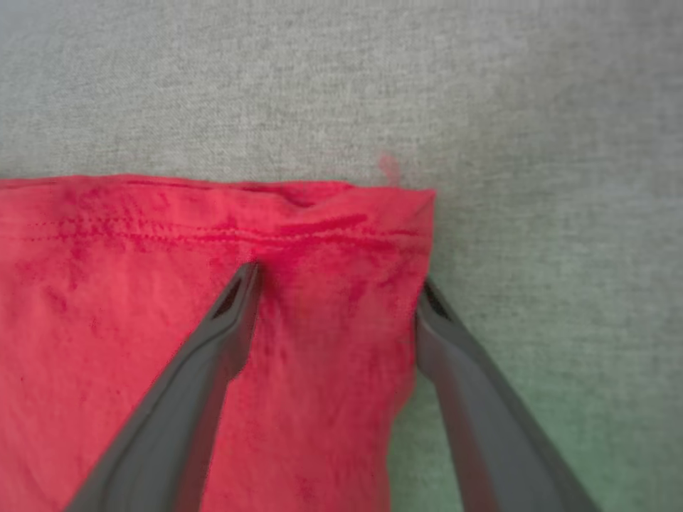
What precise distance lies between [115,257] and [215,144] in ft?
0.17

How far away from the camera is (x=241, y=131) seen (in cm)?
11.0

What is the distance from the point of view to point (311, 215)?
3.86 inches

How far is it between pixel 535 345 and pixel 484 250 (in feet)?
0.09

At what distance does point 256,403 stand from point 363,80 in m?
0.10

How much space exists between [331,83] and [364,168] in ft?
0.11

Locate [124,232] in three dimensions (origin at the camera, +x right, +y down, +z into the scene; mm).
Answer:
(-73, -8, 113)

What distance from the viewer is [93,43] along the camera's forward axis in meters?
0.13

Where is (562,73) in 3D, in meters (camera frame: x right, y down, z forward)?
(0.061, -0.050, 0.096)

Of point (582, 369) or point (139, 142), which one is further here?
point (139, 142)

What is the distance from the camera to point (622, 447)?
8.5cm

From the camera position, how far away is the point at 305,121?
107 mm

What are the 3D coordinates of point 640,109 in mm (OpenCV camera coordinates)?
(79, -39, 92)

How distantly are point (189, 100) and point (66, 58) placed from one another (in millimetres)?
68

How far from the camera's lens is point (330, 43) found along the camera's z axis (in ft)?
0.36

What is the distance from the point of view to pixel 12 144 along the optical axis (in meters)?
0.13

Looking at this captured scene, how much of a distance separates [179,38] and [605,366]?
169 millimetres

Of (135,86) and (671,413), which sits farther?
(135,86)

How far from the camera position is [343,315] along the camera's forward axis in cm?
9.8

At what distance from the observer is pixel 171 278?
0.11 meters
